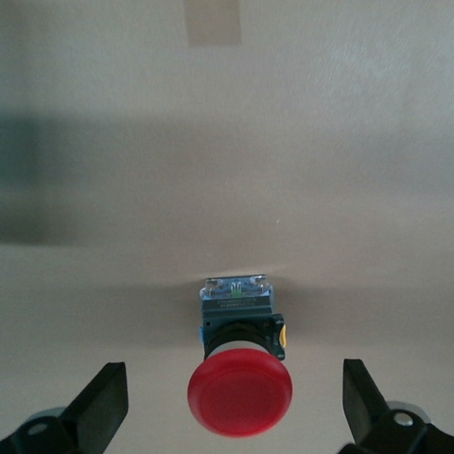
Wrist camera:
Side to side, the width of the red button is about 3.7 cm.
